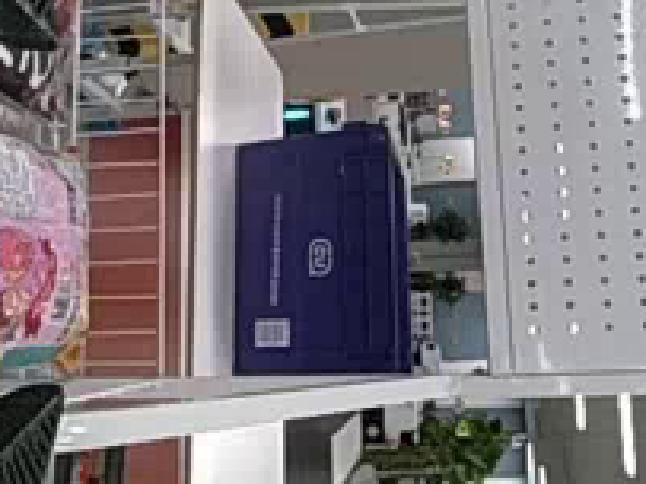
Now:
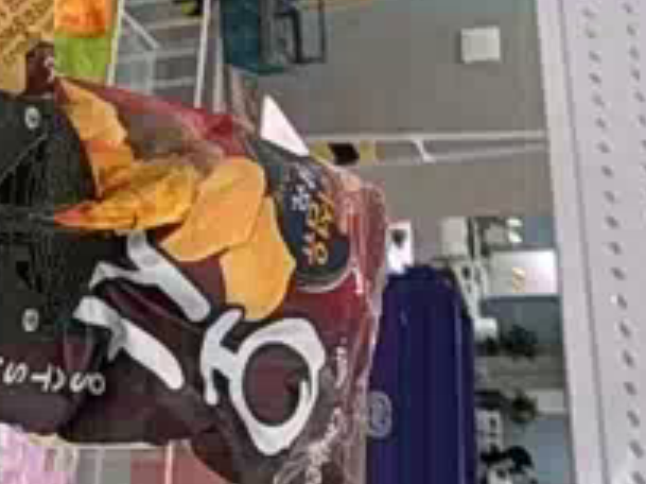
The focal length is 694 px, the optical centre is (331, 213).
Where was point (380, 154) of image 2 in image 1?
[314, 25]
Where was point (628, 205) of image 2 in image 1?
[527, 18]
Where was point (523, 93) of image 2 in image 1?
out of view
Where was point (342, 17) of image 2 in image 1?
out of view
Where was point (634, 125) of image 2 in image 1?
out of view
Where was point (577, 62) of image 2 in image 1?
out of view
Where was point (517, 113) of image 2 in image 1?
out of view
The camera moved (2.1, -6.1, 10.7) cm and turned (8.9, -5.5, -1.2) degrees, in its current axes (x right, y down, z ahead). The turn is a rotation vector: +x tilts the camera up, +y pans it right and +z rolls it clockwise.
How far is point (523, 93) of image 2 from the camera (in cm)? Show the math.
Same point in image 1: out of view, so can't triangulate
Estimated depth ~ 223.2 cm
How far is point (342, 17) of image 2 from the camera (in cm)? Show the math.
Same point in image 1: out of view, so can't triangulate
Estimated depth ~ 252.6 cm
